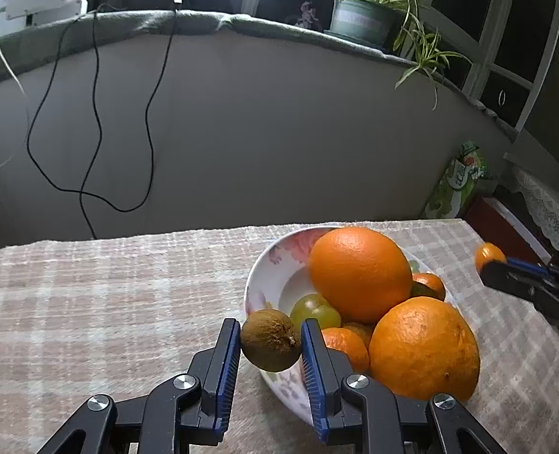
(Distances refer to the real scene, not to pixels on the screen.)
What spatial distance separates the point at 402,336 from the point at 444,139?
0.771 m

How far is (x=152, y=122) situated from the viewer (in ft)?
1.388

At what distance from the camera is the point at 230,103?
1.505 ft

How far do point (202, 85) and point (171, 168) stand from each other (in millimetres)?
164

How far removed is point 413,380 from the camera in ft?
0.382

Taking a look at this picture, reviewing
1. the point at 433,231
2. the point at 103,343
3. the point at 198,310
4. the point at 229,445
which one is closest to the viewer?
the point at 229,445

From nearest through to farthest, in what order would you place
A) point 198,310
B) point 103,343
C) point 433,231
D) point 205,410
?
point 205,410
point 103,343
point 198,310
point 433,231

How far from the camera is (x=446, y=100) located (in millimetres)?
616

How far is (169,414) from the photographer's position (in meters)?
0.059

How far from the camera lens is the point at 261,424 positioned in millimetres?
140

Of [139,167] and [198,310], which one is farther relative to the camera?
[139,167]

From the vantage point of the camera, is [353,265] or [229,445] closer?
[229,445]

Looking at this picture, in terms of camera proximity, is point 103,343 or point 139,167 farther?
point 139,167

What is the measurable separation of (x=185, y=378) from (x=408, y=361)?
106mm

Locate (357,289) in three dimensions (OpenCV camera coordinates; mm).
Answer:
(48, 38, 172)

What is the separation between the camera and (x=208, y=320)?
188 millimetres

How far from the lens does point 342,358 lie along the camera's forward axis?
0.092m

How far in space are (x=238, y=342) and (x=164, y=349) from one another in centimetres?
8.6

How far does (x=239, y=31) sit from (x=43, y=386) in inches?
19.47

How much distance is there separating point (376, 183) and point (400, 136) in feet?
0.465

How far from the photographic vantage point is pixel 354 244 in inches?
7.18

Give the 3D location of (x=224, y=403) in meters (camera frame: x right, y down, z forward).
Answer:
(-0.016, 0.051, 0.071)

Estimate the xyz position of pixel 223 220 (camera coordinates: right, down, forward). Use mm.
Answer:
(-122, -16, 621)
